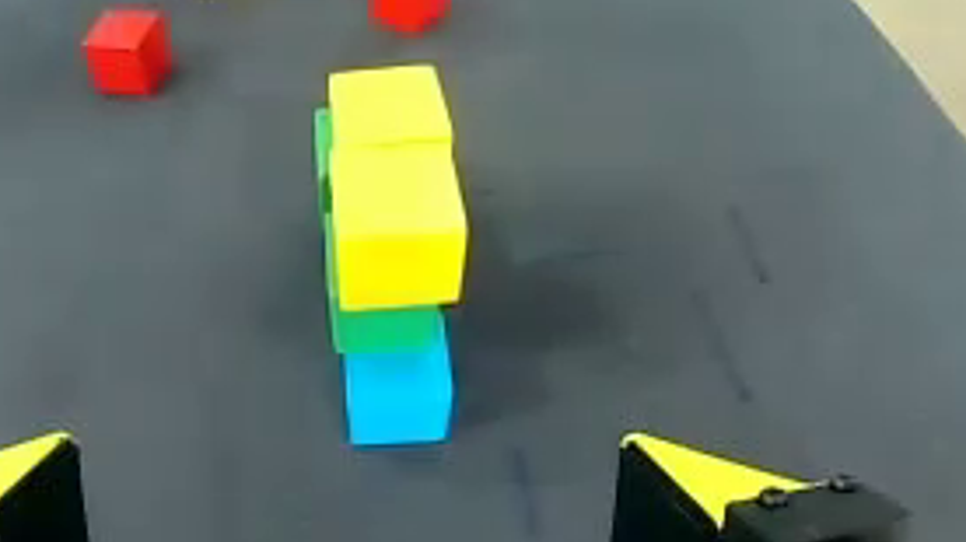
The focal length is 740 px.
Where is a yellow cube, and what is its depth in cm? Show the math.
Pixel: (397, 197)
Opposite edges: (399, 148), (399, 305)
Size in pixels = 305 - 148 = 157 px
True size ≈ 3.9 cm
Depth = focal length × true size / size in pixels = 740 × 3.9 / 157 = 18.4 cm
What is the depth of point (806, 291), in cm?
25.3
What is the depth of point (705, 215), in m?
0.283
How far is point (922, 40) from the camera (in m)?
1.709
